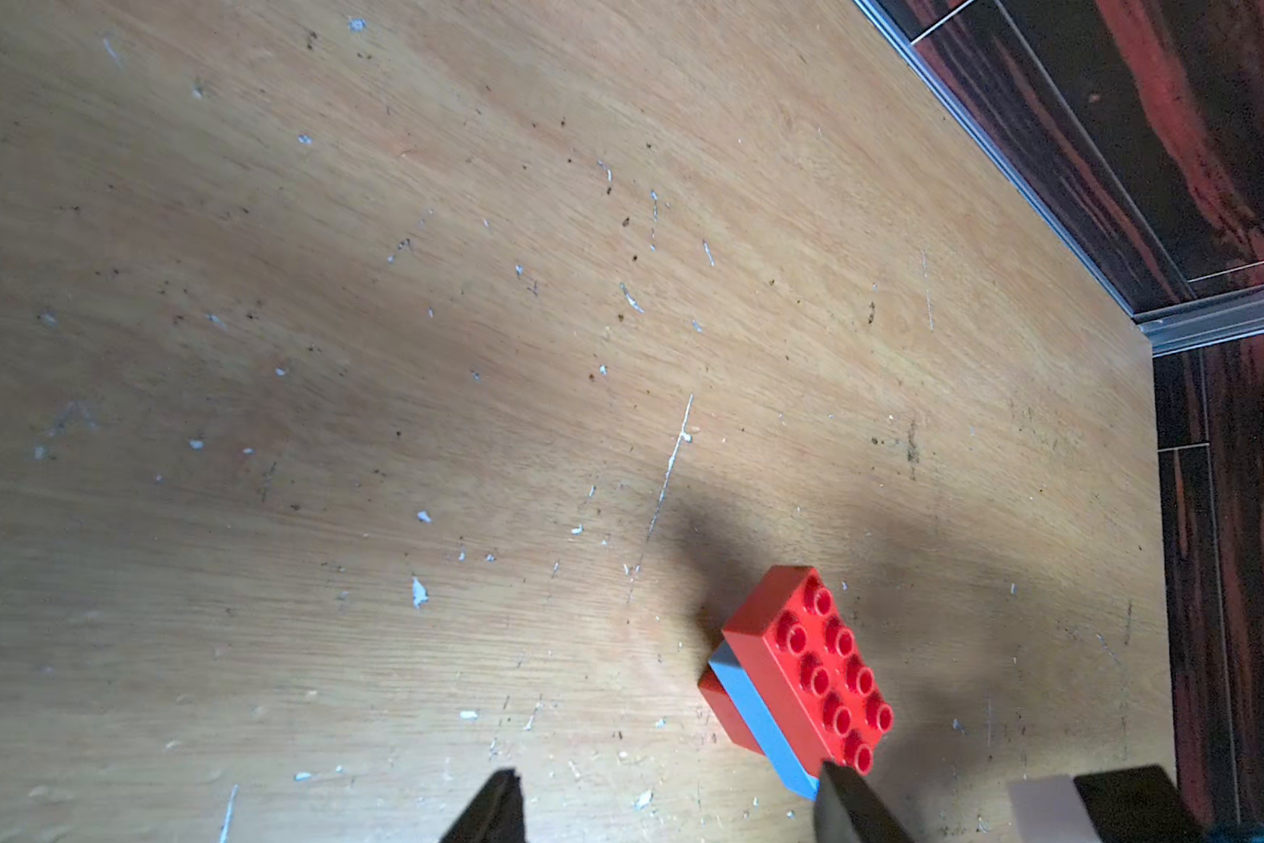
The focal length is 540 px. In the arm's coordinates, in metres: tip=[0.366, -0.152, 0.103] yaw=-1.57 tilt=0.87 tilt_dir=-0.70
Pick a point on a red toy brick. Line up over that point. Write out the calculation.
Red toy brick: at (790, 639)
Going straight down, the gripper lands at: (662, 793)
Gap right in the picture ≈ 0.075 m
Gap up in the picture ≈ 0.017 m
Picture right, in the arm's axes = (cos(yaw), sin(yaw)) = (cos(-1.57), sin(-1.57)) = (0.001, -1.000)
Picture up, in the arm's axes = (-sin(yaw), cos(yaw)) = (1.000, 0.001)
Move = gap right × picture right + gap up × picture up = 0.075 × (0.001, -1.000) + 0.017 × (1.000, 0.001) = (0.017, -0.075) m
Goal = tip + move = (0.366, -0.152) + (0.017, -0.075) = (0.383, -0.227) m
Length of the move = √(0.017² + (-0.075)²) = 0.077 m
Lined up before moving (within 0.02 m)? 0.077 ≥ 0.02, so no
